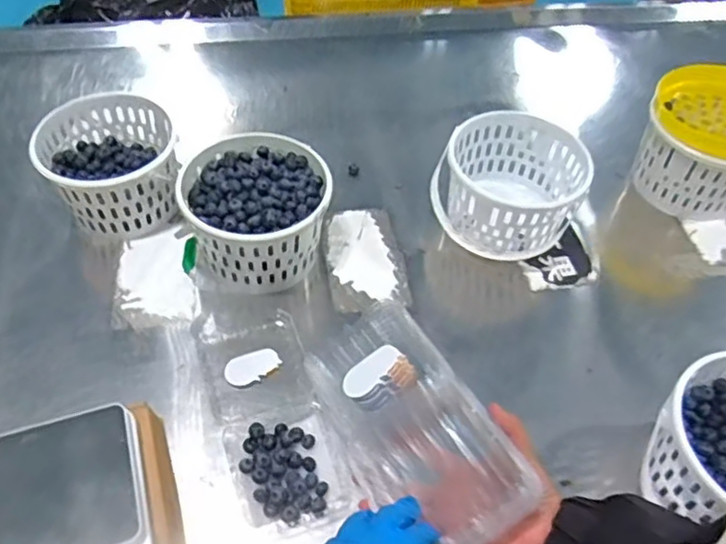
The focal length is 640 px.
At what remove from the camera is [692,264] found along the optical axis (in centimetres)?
87.9

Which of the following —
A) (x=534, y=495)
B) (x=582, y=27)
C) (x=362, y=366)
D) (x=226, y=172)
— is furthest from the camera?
(x=582, y=27)

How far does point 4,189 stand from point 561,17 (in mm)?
1066

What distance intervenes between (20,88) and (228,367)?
0.678 meters

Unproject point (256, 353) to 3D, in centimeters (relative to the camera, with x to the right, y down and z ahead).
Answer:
(-12.2, 9.4, 73.2)

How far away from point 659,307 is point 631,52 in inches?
29.10

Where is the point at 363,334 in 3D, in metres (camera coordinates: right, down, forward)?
(0.000, 0.063, 0.644)

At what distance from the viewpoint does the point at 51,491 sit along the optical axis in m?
0.550

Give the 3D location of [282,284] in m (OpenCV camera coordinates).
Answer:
(-0.101, 0.016, 0.800)

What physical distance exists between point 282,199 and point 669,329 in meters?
0.503

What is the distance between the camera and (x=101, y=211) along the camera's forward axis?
31.60 inches

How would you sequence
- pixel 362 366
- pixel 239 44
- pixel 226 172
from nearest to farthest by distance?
pixel 362 366
pixel 226 172
pixel 239 44

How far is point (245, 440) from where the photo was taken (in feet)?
2.164

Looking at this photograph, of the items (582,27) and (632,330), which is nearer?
(632,330)

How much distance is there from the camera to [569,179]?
0.901 m

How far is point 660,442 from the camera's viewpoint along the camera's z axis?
0.618 metres

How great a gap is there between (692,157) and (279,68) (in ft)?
2.263

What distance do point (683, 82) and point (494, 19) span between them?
1.313 feet

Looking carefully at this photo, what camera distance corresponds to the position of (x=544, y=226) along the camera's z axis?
0.791m

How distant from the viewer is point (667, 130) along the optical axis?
0.853 metres

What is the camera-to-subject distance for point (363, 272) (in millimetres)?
834

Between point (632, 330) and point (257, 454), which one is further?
point (632, 330)

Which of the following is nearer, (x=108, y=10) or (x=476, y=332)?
(x=476, y=332)
